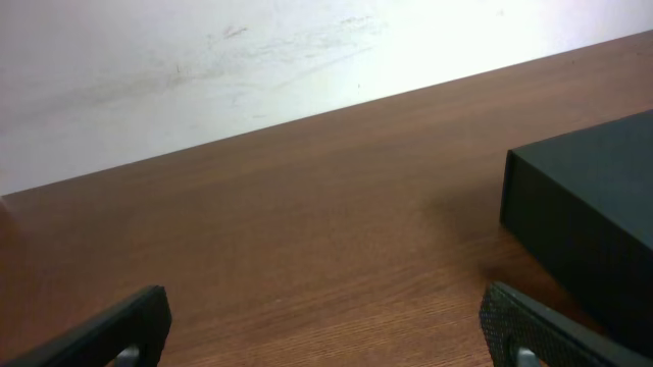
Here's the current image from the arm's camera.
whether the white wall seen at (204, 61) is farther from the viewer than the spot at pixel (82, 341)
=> yes
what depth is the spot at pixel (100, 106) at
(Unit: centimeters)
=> 56.0 cm
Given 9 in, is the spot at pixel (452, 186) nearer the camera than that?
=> no
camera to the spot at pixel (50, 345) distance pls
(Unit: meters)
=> 0.061 m
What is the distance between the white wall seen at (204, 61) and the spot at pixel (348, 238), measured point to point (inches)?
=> 15.8 in
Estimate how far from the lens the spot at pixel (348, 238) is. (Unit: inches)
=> 13.7 in
